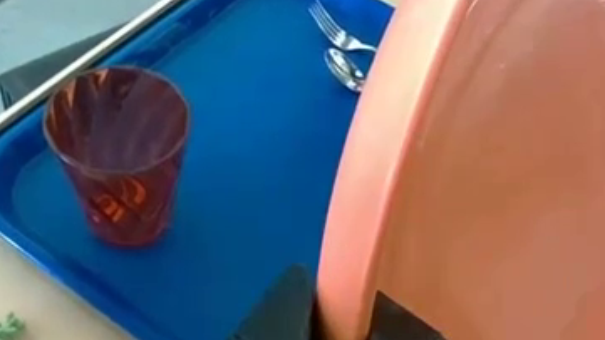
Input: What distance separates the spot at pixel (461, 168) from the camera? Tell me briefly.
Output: From the lens, the spot at pixel (461, 168) is about 4.7 inches away.
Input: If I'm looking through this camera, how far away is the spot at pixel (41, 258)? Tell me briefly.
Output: The camera is separated from the spot at pixel (41, 258) by 15.3 inches.
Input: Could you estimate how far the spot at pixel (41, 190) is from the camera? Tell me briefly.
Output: The spot at pixel (41, 190) sits 17.4 inches from the camera.
